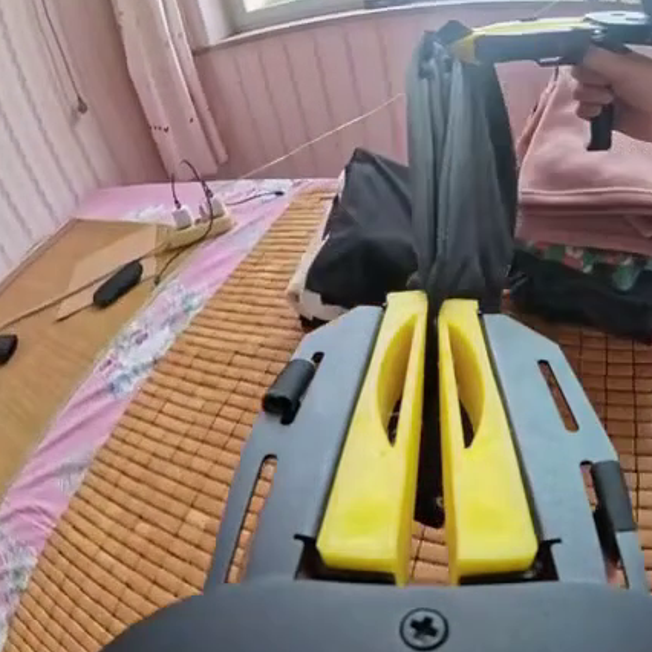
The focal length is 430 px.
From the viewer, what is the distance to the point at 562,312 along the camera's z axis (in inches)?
22.72

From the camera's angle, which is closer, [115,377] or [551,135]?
[551,135]

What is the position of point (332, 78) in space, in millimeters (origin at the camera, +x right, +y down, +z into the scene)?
(-13, -891, 1428)

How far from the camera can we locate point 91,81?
1491mm

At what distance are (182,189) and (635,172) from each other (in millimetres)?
1312

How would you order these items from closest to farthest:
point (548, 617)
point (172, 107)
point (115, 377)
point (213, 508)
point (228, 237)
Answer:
point (548, 617) → point (213, 508) → point (115, 377) → point (228, 237) → point (172, 107)

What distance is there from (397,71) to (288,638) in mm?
1565

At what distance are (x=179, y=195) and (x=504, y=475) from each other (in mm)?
1421

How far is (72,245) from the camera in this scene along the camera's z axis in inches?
52.78

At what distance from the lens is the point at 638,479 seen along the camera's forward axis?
39.7 cm

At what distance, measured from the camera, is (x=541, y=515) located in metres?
0.062

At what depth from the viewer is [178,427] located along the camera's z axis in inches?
26.97

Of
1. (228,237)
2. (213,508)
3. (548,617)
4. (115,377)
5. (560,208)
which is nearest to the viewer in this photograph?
(548,617)

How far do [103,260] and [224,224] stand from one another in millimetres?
401

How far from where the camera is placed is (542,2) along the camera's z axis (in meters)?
0.926

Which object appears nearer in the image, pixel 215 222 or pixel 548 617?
pixel 548 617

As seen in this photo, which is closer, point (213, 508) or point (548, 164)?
point (548, 164)

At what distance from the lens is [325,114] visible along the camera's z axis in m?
1.542

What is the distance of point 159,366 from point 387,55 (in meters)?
1.206

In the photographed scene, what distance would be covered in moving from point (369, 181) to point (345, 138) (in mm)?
1089

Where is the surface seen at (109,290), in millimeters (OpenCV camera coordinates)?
(-539, -78, 1020)

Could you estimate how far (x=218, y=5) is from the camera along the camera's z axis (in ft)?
4.867

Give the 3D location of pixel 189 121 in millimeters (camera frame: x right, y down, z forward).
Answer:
(-591, -798, 1622)
